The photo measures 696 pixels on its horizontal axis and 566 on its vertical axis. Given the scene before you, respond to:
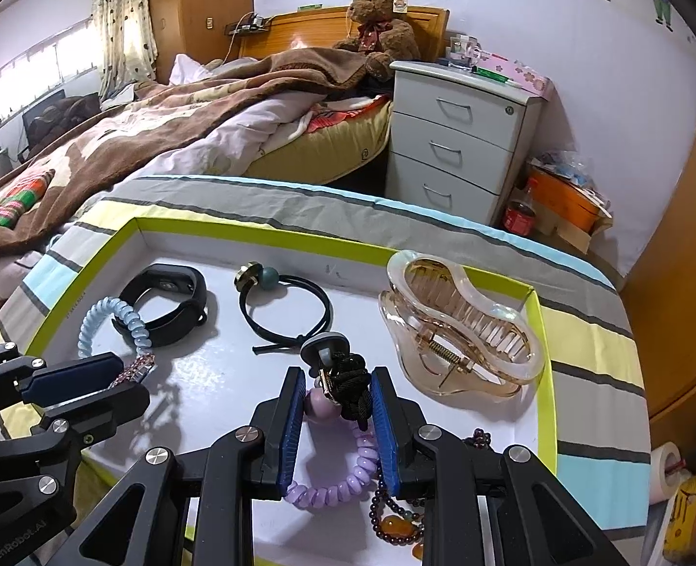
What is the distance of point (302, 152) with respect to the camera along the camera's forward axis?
28.03 inches

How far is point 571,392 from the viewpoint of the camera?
135 millimetres

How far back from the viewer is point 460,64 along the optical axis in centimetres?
73.4

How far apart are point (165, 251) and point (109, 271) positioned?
4.8cm

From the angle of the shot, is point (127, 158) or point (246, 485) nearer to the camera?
point (246, 485)

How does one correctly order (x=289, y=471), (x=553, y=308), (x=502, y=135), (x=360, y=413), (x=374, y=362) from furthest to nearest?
(x=502, y=135) → (x=553, y=308) → (x=374, y=362) → (x=360, y=413) → (x=289, y=471)

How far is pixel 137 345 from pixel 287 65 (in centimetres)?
105.5

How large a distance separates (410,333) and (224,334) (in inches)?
3.88

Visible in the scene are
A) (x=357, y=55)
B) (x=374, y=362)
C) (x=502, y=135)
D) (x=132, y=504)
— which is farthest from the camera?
(x=357, y=55)

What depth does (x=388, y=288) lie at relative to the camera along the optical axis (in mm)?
171

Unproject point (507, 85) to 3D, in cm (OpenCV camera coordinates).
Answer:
(49.5, -61.3, 67.6)

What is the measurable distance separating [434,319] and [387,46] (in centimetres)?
103.2

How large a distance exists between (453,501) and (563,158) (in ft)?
3.840

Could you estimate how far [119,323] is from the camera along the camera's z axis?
13.6 cm

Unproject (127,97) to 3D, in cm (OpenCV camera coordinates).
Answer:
(-162.8, -145.0, 145.8)

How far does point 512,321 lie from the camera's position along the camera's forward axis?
0.416 feet

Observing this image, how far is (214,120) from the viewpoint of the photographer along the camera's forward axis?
62.9cm

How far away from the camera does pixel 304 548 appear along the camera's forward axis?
3.31 inches

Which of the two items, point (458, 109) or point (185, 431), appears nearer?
point (185, 431)

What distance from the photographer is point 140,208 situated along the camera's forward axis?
0.251 metres

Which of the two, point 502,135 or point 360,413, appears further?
point 502,135

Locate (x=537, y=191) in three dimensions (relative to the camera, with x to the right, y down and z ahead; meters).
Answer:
(0.638, -0.316, 0.826)

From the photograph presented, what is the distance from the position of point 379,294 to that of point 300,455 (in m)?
0.091
